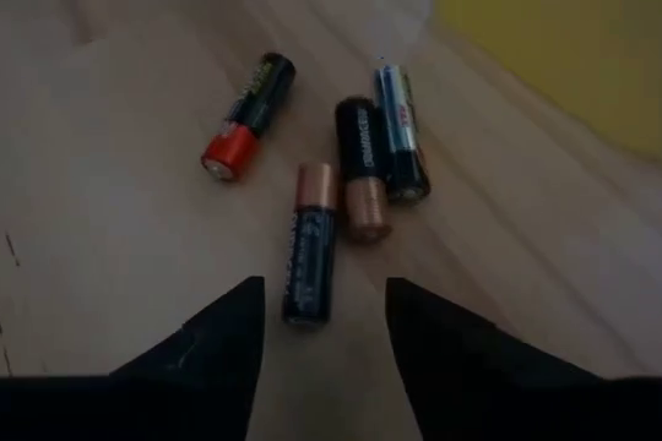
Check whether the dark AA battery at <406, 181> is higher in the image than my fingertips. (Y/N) Y
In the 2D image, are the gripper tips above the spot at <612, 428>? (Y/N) Y
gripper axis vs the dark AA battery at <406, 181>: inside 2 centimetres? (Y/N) N
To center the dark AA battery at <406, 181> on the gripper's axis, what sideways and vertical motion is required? 2.6 centimetres right; 2.4 centimetres up
